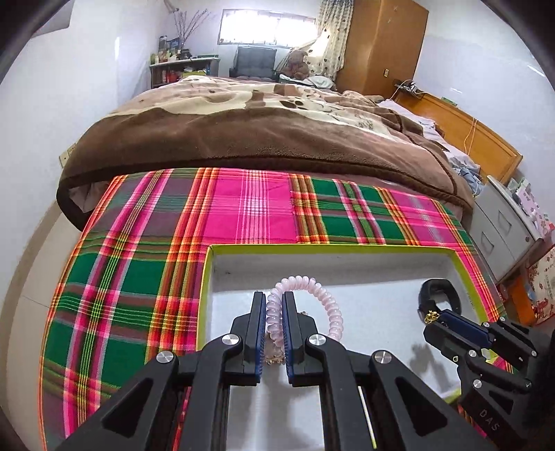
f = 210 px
How far back from the lens is the brown blanket located at (x=260, y=139)? Answer: around 53.0 cm
Report the depth value at the plaid cloth located at (x=250, y=208). Answer: around 23.1 cm
Need depth of the black wristband located at (x=439, y=295) from the camera. Answer: around 18.4 cm
Depth estimate for the surface at (x=300, y=108), please. Answer: around 76.7 cm
How far does the camera sit from the surface at (x=164, y=236)? Answer: around 18.9 cm
So how far away from us is the surface at (x=136, y=116) in this picture? Answer: around 46.0 cm
Need depth of the surface at (x=182, y=286) from the camera. Answer: around 15.9 cm
Is the surface at (x=228, y=117) nearer to the point the photo was taken from than the surface at (x=200, y=74)? Return a boolean. Answer: true
